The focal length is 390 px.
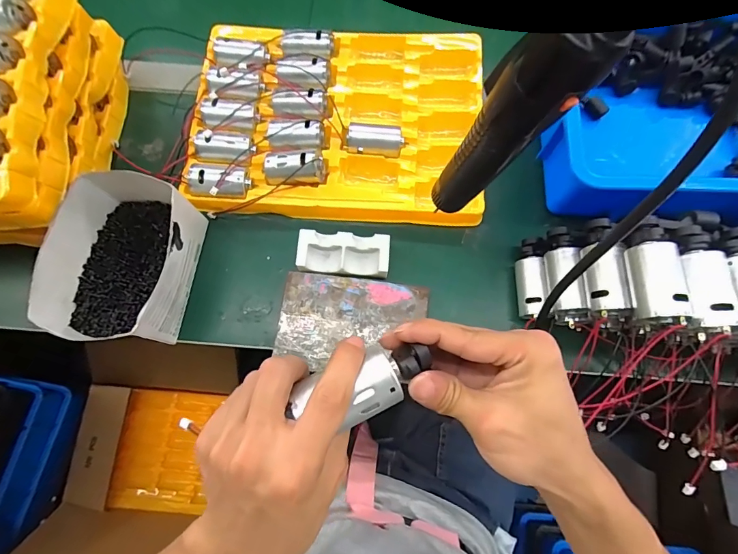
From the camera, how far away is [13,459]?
75.0cm

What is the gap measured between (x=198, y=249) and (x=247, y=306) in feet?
0.27

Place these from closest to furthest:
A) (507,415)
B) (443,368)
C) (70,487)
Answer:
(507,415) → (443,368) → (70,487)

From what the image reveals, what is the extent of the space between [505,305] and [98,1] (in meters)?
1.01

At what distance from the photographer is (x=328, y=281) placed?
40.4 centimetres

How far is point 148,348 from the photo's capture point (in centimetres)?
85.7

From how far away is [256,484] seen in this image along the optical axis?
17.9 centimetres

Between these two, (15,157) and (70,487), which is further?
(70,487)

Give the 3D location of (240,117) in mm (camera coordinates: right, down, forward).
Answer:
(-142, -177, 431)

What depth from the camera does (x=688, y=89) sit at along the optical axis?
45.2 cm

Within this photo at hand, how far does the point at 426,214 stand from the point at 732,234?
0.832 feet

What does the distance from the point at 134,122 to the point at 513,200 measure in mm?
462

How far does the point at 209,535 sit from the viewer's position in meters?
0.21

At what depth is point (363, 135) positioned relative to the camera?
0.42 metres

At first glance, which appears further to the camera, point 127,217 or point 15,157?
point 127,217

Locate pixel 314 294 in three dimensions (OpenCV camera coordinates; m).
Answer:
(-0.056, 0.018, 0.401)

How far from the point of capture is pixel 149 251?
400 millimetres

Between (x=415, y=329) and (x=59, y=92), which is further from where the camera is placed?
(x=59, y=92)

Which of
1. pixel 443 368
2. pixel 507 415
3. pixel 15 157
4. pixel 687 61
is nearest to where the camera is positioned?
pixel 507 415

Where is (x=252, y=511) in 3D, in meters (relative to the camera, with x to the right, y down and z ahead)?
(-0.055, 0.111, 0.184)

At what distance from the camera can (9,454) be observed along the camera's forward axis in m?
0.74

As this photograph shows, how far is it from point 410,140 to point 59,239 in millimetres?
359

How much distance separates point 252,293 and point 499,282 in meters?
0.27
